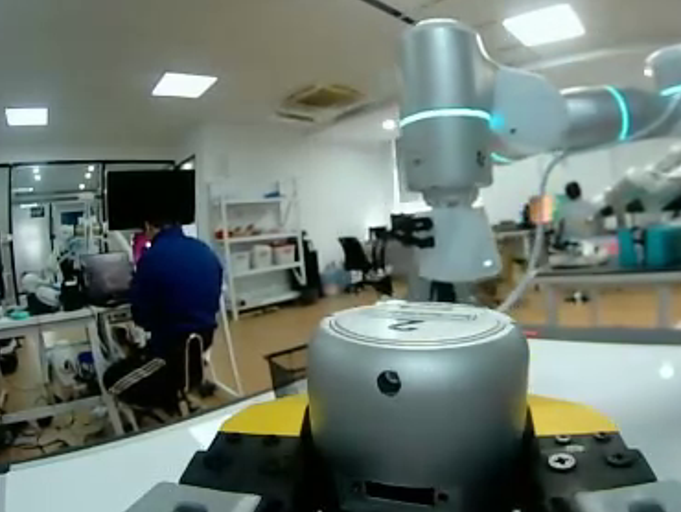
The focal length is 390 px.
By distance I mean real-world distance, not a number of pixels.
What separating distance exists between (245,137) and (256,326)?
2.62 meters

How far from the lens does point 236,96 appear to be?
416.0 cm

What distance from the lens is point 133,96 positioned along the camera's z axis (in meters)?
3.64

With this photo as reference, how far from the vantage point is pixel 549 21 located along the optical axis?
2.47m

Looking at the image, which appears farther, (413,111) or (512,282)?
(512,282)

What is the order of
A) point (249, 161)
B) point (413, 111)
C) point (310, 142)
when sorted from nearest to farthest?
point (413, 111)
point (249, 161)
point (310, 142)

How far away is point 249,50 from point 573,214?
3569 mm

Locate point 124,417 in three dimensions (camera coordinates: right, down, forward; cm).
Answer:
(-120.3, 85.4, 173.8)

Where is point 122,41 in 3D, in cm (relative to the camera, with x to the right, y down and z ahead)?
(-191.2, -166.2, 249.8)

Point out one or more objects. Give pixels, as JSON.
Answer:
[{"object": "probe", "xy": [418, 402]}]

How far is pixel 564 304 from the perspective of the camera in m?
3.53

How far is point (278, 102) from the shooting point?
14.743 feet

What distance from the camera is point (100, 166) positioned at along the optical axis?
505.9 cm

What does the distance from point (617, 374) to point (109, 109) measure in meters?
5.06

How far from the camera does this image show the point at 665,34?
7.284 feet

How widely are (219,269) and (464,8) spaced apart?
2531 mm

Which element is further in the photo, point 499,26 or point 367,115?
point 367,115

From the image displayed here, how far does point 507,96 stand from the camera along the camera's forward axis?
0.38 meters
